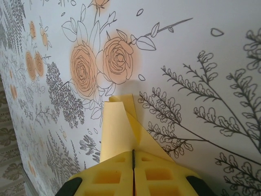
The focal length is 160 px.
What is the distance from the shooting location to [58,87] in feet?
0.53

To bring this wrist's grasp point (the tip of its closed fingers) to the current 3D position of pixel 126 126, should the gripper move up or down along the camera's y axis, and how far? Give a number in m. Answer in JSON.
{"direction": "up", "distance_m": 0.020}

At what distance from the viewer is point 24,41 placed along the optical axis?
0.22 m

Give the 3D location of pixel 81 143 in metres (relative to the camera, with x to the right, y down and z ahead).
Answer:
(-0.047, 0.043, 0.149)

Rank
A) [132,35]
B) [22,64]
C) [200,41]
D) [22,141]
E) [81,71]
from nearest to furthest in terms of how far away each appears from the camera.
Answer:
[200,41] < [132,35] < [81,71] < [22,64] < [22,141]

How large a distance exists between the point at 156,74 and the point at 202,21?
0.089 feet

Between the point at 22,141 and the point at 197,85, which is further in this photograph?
the point at 22,141

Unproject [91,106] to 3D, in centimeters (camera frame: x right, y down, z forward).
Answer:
(-3.1, 0.6, 12.2)

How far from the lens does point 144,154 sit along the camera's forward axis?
83 mm

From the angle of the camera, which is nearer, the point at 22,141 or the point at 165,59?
the point at 165,59

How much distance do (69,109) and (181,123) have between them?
0.12 meters

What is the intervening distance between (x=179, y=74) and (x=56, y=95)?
0.476ft

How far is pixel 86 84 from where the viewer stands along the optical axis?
11.9 cm

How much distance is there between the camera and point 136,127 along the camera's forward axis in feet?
0.28

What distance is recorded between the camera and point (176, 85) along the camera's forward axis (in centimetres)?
6.7

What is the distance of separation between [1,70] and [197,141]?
0.56 m

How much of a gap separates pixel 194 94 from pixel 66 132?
14.8cm

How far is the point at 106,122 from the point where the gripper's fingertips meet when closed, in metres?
0.03

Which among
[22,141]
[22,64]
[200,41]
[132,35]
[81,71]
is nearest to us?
[200,41]

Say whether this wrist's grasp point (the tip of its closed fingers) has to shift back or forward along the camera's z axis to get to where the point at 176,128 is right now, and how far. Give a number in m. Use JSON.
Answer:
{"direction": "back", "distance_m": 0.022}

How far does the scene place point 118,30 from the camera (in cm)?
8.5

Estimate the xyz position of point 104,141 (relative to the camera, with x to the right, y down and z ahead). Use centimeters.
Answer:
(-1.7, 2.8, 10.0)

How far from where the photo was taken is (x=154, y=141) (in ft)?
0.27

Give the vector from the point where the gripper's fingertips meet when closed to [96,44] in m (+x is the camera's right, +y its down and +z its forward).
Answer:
(-0.024, -0.069, 0.008)

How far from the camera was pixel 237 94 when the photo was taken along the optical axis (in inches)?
2.04

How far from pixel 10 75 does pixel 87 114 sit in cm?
32.9

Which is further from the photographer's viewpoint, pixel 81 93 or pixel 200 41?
pixel 81 93
